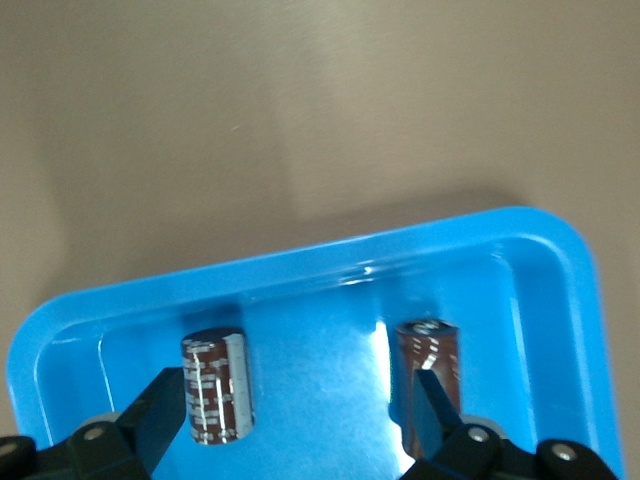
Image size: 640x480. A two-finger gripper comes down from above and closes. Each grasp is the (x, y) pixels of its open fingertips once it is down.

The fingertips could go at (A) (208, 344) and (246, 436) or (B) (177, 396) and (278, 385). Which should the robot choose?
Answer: B

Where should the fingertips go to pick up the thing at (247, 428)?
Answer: [[181, 377], [276, 368]]

